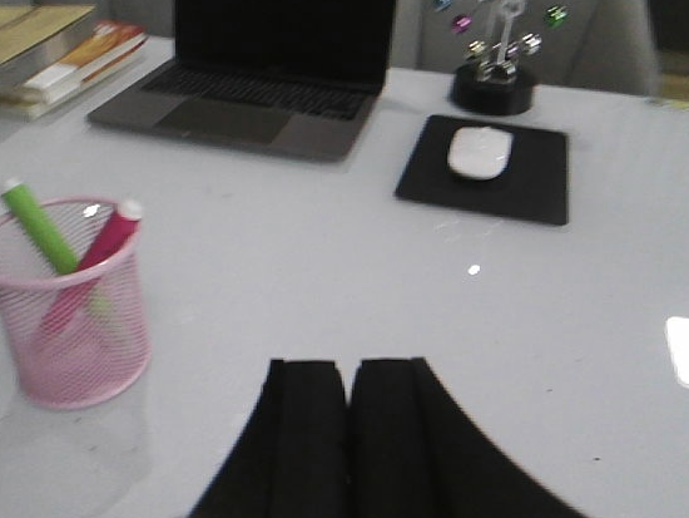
For the spot at pixel x=543, y=468 versus the spot at pixel x=67, y=94, the deeper object is the spot at pixel x=67, y=94.
For the pink cup at x=62, y=316 versus the spot at pixel x=441, y=376, the deeper object is the spot at pixel x=441, y=376.
For the spot at pixel x=222, y=217 versus the spot at pixel x=78, y=100, the deeper object is the spot at pixel x=78, y=100.
For the spot at pixel x=603, y=428 versus the spot at pixel x=251, y=237, the deeper object is the spot at pixel x=251, y=237.
The Euclidean distance from the pink cup at x=62, y=316 to the spot at pixel x=251, y=237 measures 21.5cm.
